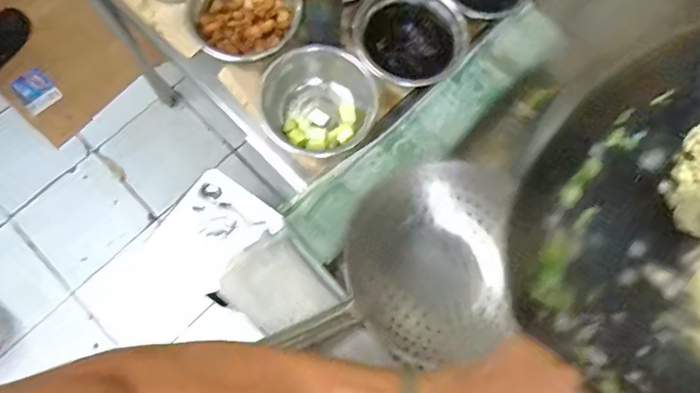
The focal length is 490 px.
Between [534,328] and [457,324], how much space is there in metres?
0.132

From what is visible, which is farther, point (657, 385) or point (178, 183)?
point (178, 183)

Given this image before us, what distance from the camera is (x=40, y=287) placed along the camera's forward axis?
1458mm

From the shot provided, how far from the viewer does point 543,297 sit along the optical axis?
459 mm

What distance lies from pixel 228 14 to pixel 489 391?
23.01 inches

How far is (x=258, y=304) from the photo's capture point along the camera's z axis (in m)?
0.575

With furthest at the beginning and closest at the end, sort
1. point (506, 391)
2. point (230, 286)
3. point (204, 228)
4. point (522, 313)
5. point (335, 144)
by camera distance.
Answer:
point (204, 228), point (335, 144), point (230, 286), point (522, 313), point (506, 391)

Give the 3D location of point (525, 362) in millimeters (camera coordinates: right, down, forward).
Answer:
(129, 121, 360)

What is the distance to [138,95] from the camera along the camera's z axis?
1407 millimetres

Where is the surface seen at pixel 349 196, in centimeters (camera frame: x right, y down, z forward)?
(0.0, 0.0, 61.6)

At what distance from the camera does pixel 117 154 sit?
1.462m

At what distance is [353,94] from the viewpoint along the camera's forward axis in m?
0.668

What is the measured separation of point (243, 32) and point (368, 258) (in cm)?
36.4

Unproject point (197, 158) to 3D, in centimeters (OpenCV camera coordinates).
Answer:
(-49.1, -12.3, 159.0)

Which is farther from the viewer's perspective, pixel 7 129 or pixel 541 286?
pixel 7 129

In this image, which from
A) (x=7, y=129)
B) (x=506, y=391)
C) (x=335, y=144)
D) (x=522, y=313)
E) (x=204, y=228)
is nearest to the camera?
(x=506, y=391)

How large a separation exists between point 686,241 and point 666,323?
84 mm

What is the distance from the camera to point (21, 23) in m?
1.501

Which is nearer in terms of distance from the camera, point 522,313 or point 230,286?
point 522,313

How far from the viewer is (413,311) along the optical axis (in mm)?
584

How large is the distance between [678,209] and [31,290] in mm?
1611

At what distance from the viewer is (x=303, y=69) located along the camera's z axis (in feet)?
2.124

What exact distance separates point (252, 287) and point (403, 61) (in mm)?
374
